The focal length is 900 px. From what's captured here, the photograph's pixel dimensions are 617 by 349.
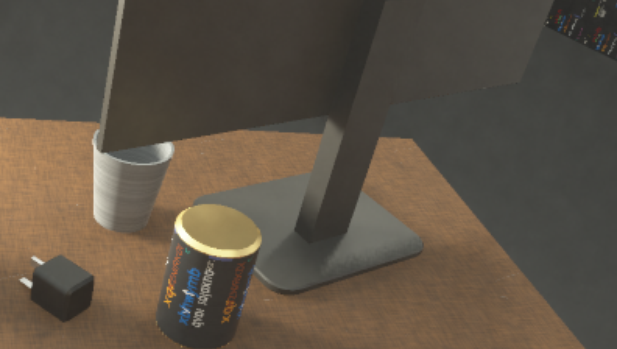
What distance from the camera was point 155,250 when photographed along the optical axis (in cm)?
88.6

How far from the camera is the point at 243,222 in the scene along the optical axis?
76.8 cm

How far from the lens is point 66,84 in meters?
2.61

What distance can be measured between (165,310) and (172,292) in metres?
0.02

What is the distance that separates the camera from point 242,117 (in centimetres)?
81.7

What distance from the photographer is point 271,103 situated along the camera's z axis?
0.83 m

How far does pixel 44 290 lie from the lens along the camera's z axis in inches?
29.74

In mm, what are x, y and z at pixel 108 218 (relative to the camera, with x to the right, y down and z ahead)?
(-199, 44, 887)

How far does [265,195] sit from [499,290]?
26.9 centimetres

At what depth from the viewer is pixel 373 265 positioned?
947 mm

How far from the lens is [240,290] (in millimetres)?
757

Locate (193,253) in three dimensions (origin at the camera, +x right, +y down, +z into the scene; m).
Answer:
(-0.093, 0.064, 0.726)

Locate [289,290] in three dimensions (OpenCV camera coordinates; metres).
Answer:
(-0.019, 0.112, 0.875)

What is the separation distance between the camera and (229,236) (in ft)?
2.44
